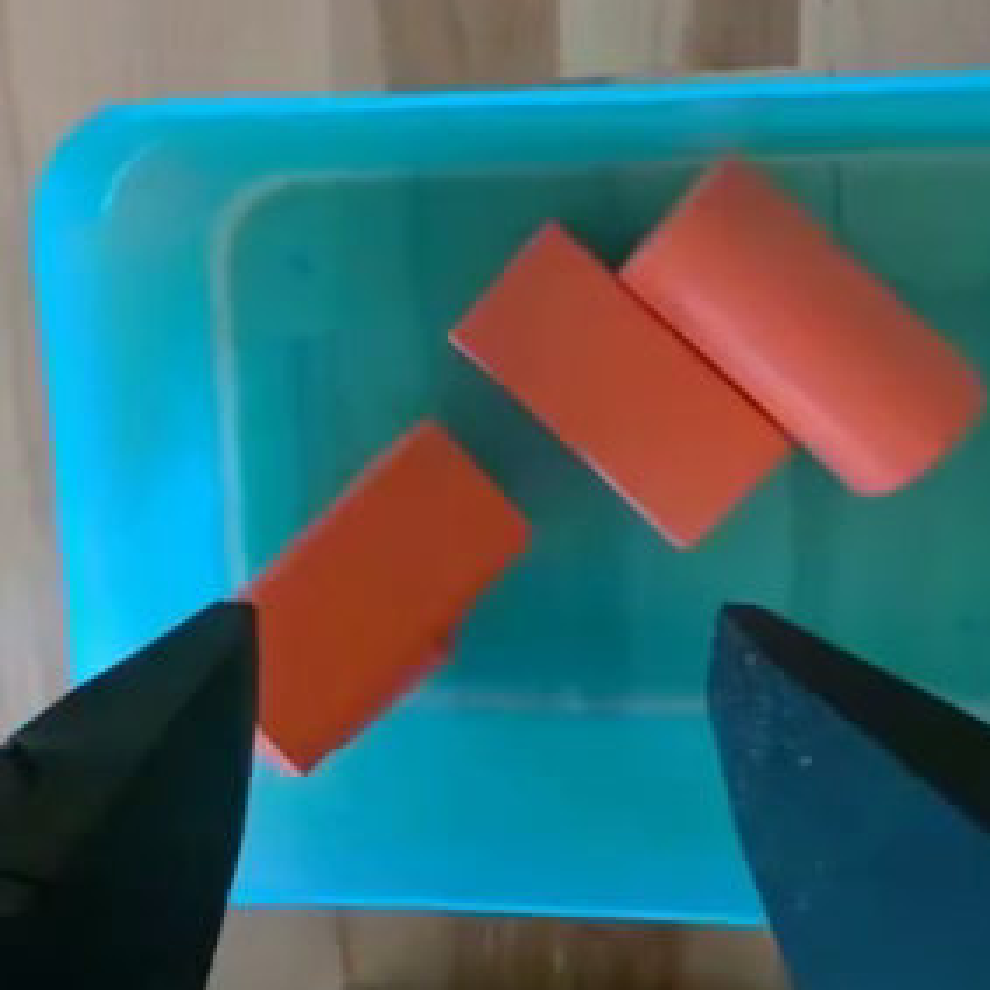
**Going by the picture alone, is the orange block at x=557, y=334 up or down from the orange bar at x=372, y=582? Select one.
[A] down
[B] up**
B

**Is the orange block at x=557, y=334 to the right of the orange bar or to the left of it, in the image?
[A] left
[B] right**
B

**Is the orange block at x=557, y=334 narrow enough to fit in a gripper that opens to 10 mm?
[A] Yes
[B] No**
B

